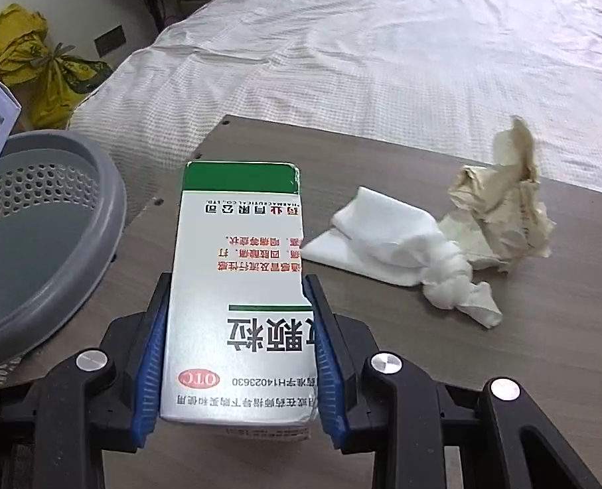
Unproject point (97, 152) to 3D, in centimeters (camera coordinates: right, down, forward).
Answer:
(-17.2, -7.5, 30.9)

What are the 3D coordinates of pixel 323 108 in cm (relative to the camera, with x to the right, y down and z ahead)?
(3.2, -17.4, 50.8)

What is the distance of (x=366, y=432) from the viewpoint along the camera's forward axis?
70 millimetres

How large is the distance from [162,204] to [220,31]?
0.547 m

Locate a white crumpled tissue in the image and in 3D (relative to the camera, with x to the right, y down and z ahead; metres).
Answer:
[397,257], at (0.055, 0.008, 0.227)

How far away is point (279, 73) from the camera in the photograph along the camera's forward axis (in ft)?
1.880

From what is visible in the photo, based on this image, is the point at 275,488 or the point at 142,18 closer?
the point at 275,488

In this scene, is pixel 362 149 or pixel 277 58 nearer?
pixel 362 149

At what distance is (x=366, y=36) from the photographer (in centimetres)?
63.8

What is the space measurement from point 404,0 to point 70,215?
2.538ft

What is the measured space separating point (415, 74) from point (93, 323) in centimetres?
52.7

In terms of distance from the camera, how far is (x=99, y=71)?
1.165 meters

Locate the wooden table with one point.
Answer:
(570,368)

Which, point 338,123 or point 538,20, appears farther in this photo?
point 538,20

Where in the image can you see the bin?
(79,242)

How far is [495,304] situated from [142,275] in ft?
0.728

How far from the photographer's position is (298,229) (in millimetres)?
115

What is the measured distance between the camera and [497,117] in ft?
1.550

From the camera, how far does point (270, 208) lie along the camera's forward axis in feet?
0.385

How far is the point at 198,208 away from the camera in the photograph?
114mm

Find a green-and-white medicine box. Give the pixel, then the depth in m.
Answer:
(238, 269), 0.107 m
